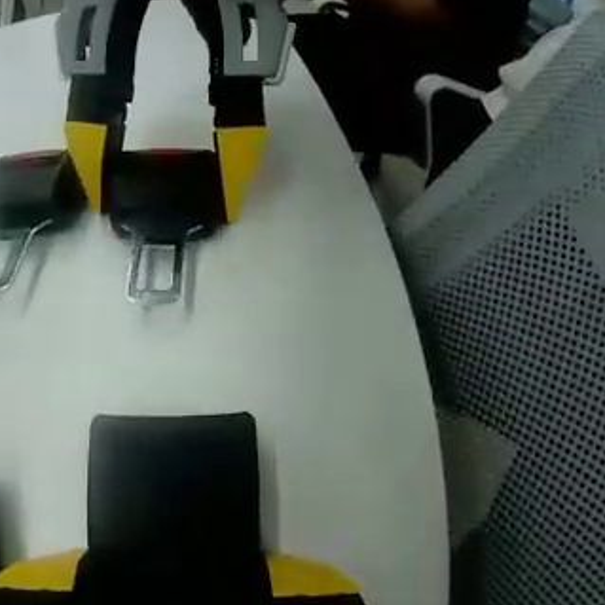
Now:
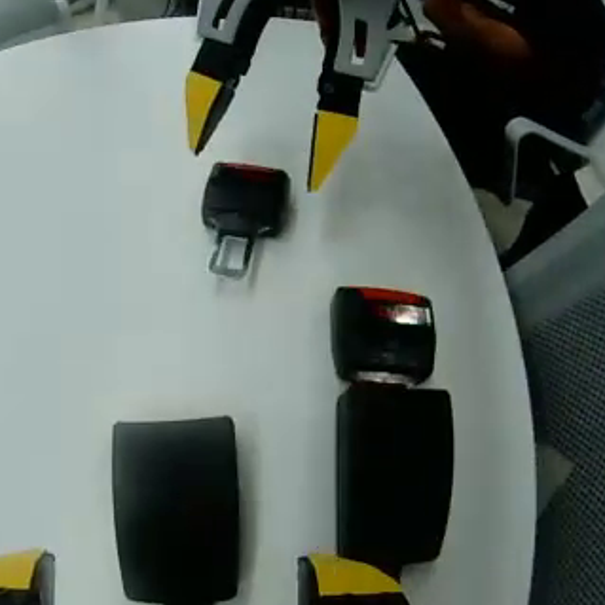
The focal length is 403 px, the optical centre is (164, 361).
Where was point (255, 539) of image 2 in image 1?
hidden
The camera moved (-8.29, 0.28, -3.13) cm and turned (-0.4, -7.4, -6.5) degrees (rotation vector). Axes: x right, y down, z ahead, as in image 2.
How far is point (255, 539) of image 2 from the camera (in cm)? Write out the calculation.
Same point in image 1: hidden, so can't triangulate
Depth ≈ 15.6 cm
